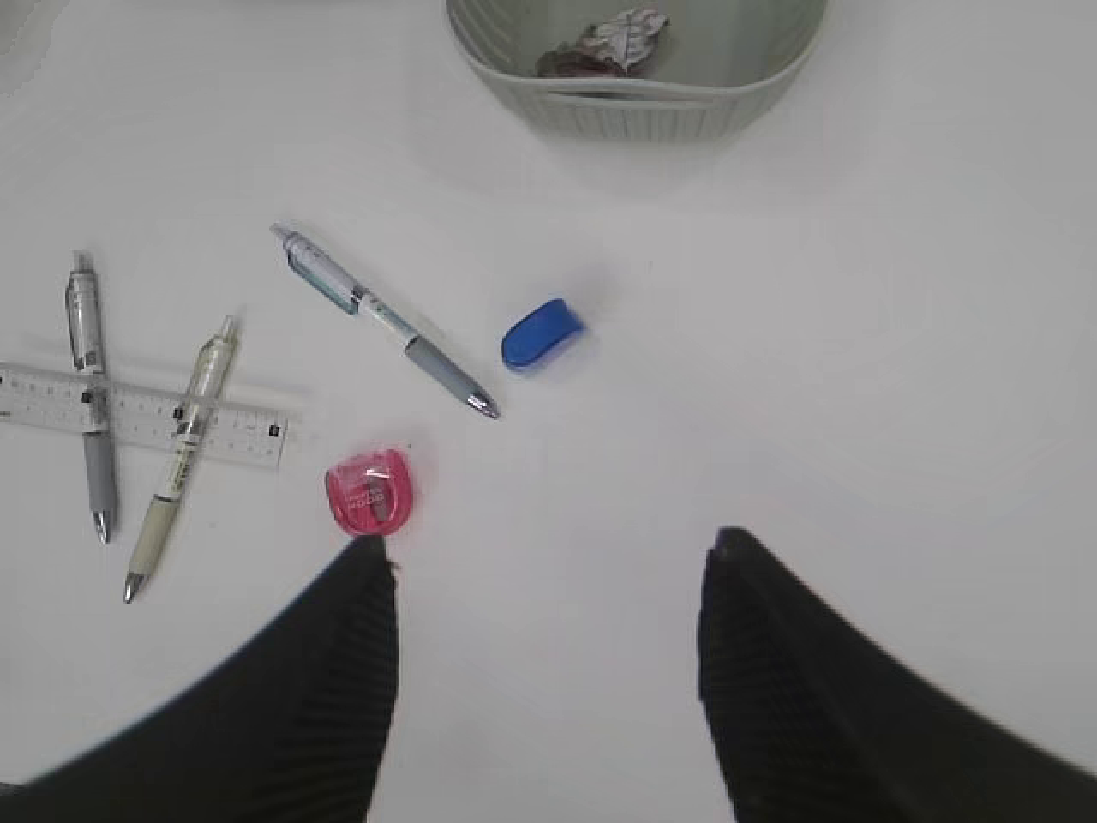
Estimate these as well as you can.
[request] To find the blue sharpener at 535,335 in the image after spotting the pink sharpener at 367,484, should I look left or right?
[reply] right
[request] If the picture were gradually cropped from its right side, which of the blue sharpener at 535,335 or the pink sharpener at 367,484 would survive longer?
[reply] the pink sharpener
